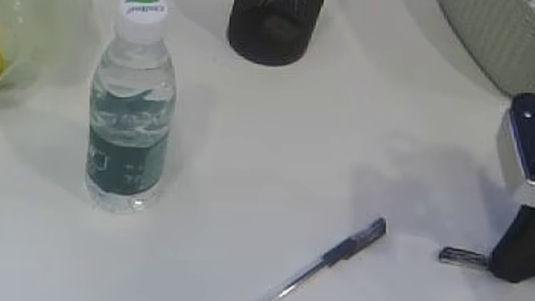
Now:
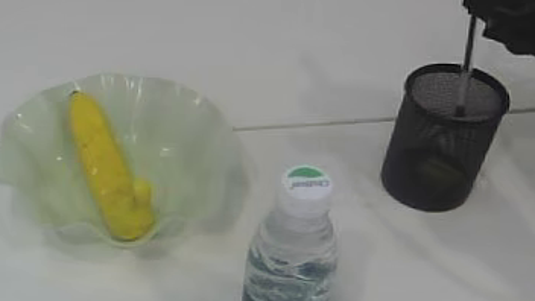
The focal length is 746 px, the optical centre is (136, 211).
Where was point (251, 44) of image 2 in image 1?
out of view
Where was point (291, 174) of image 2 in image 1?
out of view
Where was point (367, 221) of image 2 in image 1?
[212, 74]
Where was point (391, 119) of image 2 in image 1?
out of view
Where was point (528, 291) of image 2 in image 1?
[351, 134]
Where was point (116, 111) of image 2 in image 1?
out of view
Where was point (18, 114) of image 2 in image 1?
out of view
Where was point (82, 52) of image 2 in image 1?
out of view
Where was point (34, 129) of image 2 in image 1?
out of view
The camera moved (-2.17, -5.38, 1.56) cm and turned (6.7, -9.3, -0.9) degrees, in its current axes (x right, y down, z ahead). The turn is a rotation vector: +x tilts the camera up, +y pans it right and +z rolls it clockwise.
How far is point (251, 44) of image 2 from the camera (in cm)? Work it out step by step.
Match in image 1: out of view, so can't triangulate
Estimated depth ≈ 85.6 cm
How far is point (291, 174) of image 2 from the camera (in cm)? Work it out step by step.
Match in image 1: out of view, so can't triangulate
Estimated depth ≈ 45.3 cm
